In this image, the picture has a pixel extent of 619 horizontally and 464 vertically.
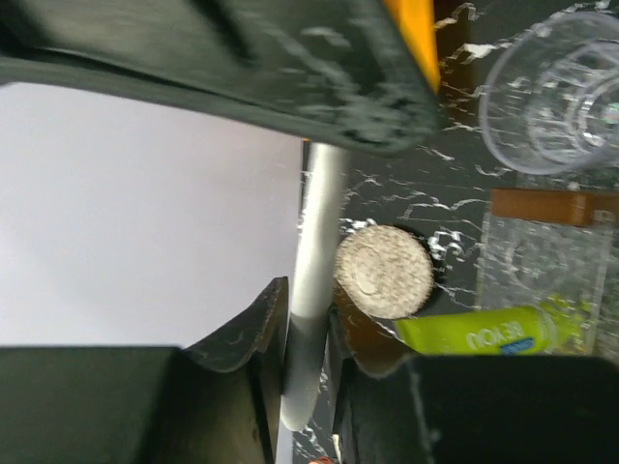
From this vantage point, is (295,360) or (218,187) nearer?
(295,360)

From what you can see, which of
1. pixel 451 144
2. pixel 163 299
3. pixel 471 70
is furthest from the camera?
pixel 163 299

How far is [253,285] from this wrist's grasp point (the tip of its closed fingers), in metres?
0.53

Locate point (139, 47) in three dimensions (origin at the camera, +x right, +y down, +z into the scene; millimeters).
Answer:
(-28, -31, 61)

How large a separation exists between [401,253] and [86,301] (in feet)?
1.46

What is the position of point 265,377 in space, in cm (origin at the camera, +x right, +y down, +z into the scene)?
(-0.9, 3.0, 7.9)

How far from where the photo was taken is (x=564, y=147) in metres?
0.26

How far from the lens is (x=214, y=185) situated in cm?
59.5

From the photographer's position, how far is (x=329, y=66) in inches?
2.39

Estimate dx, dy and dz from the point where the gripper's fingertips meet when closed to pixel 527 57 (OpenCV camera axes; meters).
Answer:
(0.133, -0.127, 0.076)

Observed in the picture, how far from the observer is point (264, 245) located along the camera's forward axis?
0.66m

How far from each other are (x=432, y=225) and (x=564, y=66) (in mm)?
196

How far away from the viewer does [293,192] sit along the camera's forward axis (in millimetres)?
664

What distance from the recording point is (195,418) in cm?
4.4

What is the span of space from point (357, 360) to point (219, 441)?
0.086 feet

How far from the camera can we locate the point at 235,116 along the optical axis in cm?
6.6

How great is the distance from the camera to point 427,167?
0.41m

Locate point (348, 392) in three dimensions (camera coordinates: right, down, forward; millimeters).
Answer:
(7, 29, 69)

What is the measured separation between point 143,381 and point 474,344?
0.22 m

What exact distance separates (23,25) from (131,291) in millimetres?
564

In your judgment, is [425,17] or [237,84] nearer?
[237,84]

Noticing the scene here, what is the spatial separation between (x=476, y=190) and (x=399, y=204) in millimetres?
106

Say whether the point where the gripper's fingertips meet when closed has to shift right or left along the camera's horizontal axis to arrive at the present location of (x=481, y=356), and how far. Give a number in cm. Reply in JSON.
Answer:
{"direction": "right", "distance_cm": 1.7}

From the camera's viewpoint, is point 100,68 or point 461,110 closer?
point 100,68

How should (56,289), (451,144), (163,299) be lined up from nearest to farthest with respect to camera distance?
(451,144), (56,289), (163,299)

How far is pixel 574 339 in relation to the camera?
24.2 cm

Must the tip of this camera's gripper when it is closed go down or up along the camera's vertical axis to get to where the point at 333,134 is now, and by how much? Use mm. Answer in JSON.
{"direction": "up", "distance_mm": 37}
